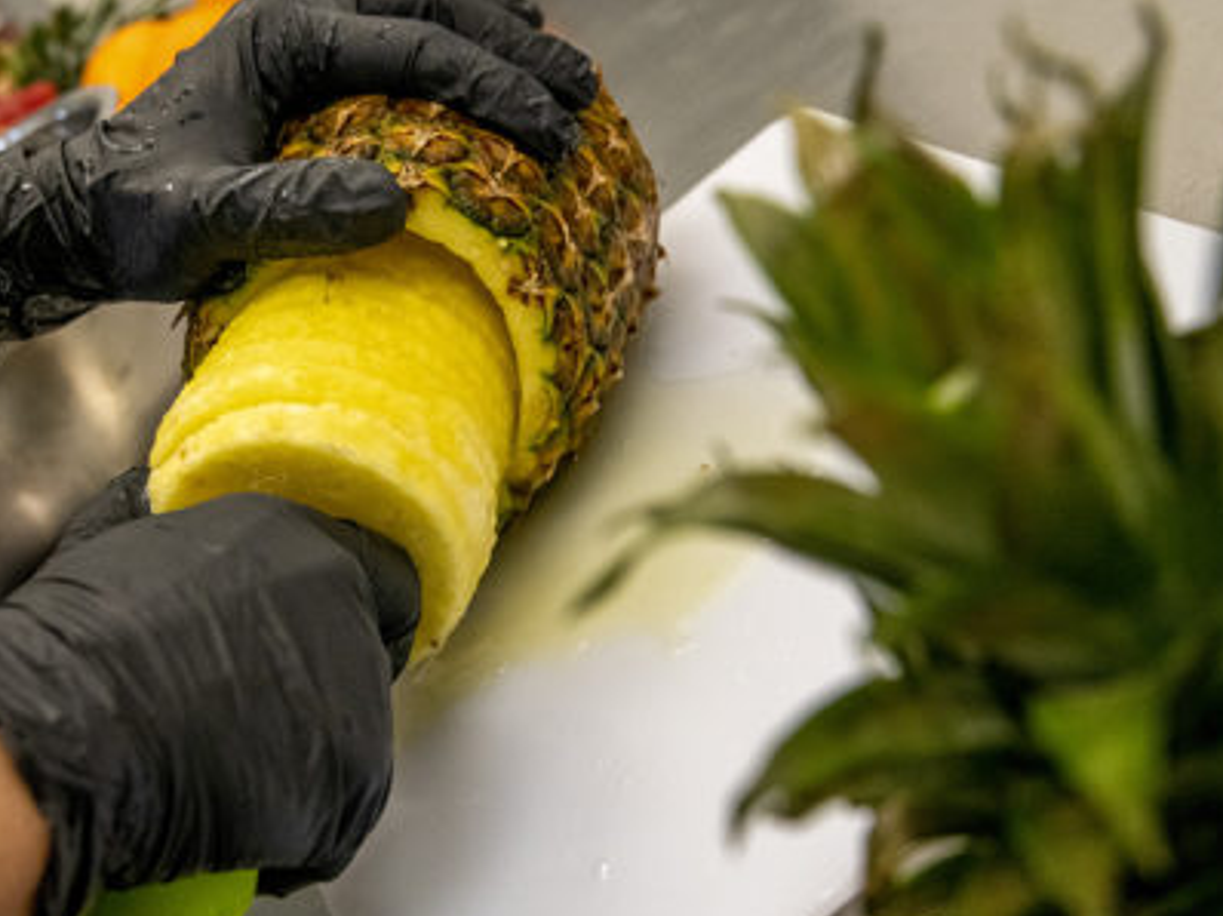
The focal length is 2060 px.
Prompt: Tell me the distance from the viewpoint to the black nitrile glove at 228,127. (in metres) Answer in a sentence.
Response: The estimated depth of the black nitrile glove at 228,127 from the camera is 0.616 m.

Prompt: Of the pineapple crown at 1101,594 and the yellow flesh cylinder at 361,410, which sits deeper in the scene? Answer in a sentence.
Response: Of the pineapple crown at 1101,594 and the yellow flesh cylinder at 361,410, the one with the larger depth is the yellow flesh cylinder.

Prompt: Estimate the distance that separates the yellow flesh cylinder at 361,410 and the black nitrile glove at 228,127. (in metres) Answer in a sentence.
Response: The yellow flesh cylinder at 361,410 and the black nitrile glove at 228,127 sit about 0.119 m from each other.

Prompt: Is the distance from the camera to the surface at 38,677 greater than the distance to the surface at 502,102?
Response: No

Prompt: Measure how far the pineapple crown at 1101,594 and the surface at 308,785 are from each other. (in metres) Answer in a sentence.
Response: The direct distance between the pineapple crown at 1101,594 and the surface at 308,785 works out to 0.228 m.

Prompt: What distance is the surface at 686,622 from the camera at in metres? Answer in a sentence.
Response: In camera coordinates, the surface at 686,622 has a depth of 0.575 m.

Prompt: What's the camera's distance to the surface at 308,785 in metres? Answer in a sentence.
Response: The distance between the lens and the surface at 308,785 is 0.516 m.

